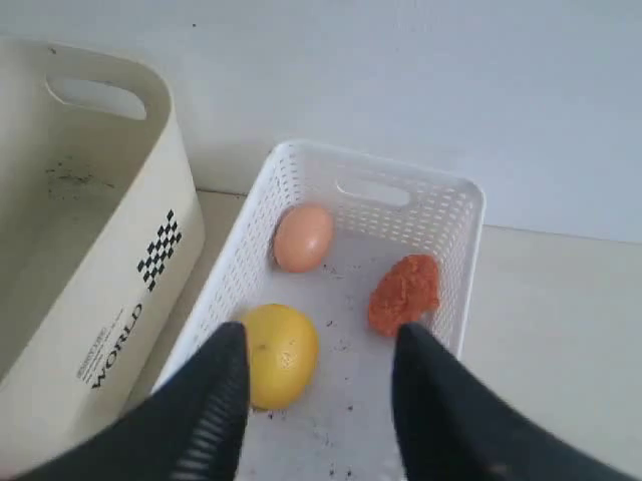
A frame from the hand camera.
Is the lemon positioned less than 4 inches from the arm's fingertips?
Options: Yes | No
Answer: No
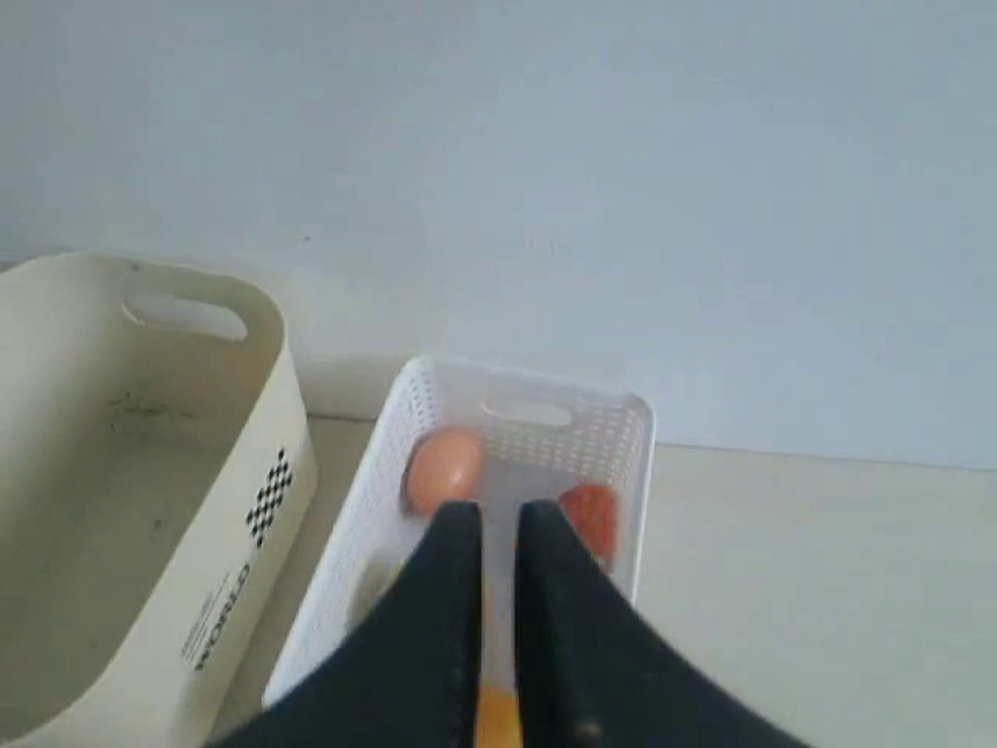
Is the brown egg at [447, 463] positioned less than 20 inches from the arm's fingertips?
Options: No | Yes
Answer: Yes
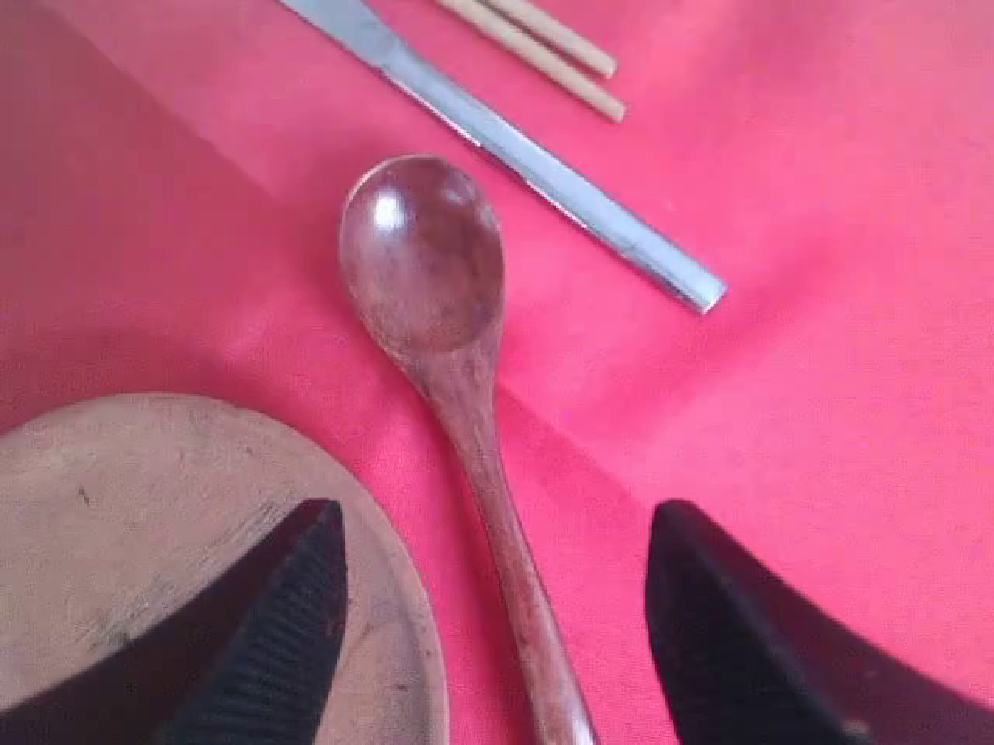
Is the knife at [347, 22] positioned less than 10 inches from the arm's fingertips?
Options: Yes | No
Answer: Yes
